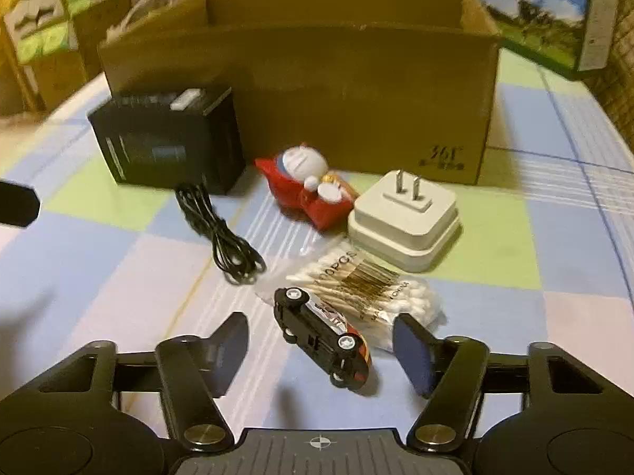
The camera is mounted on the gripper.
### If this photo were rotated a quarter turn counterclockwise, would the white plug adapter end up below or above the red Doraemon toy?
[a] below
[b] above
b

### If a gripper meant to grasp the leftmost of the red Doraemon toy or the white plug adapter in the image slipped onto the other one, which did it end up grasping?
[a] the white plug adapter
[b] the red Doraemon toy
a

